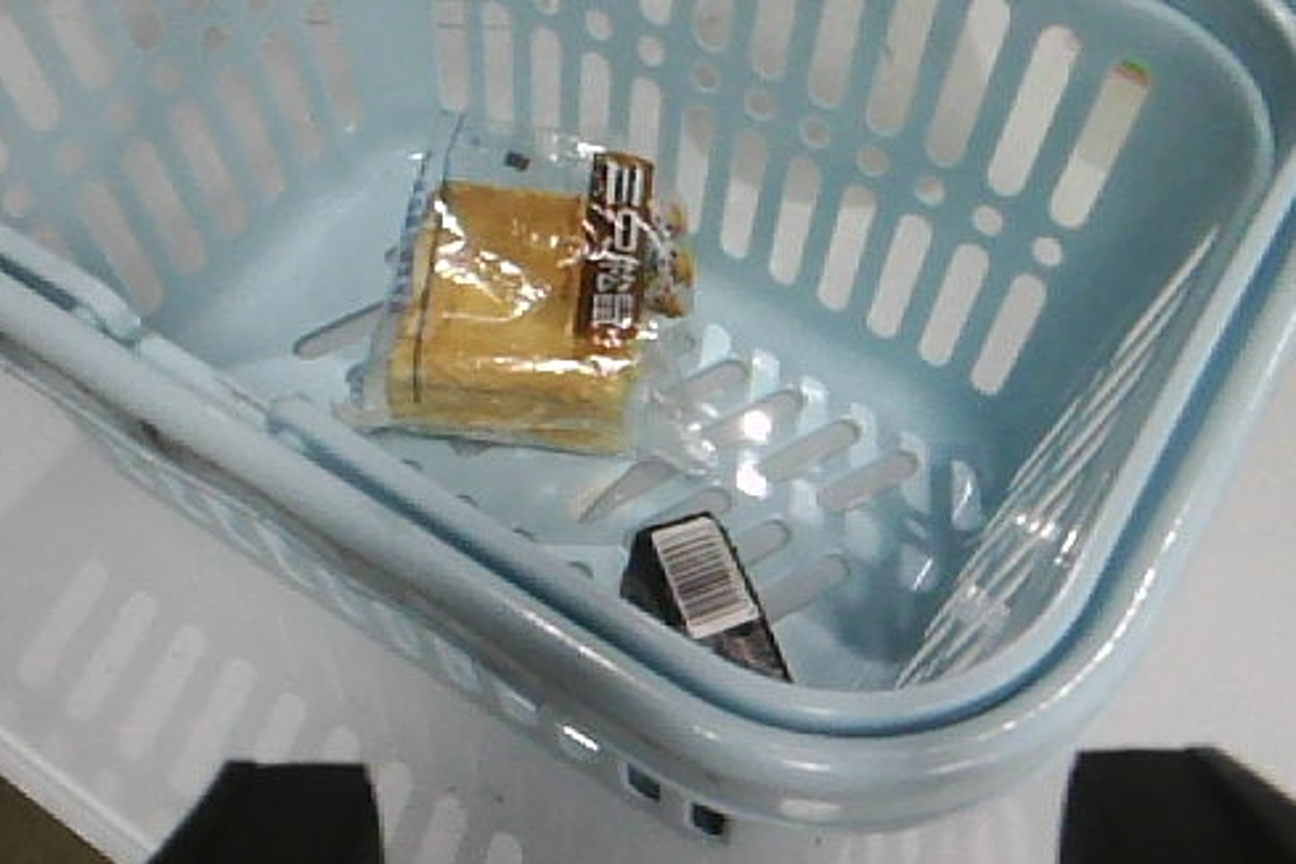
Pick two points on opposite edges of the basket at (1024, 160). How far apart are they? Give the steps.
True span ~ 22.6 cm
Edges: (11, 364), (1276, 364)
Apparent span = 1276 - 11 = 1265 px
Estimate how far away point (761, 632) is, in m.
0.342
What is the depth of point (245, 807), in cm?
10.0
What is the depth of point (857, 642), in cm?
40.1
